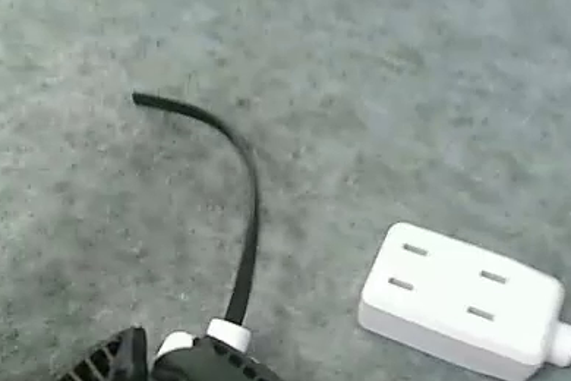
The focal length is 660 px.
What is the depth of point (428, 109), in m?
0.240
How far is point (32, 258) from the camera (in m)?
0.225
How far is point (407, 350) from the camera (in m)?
0.193
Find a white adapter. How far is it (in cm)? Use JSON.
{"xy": [461, 304], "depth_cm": 17.8}
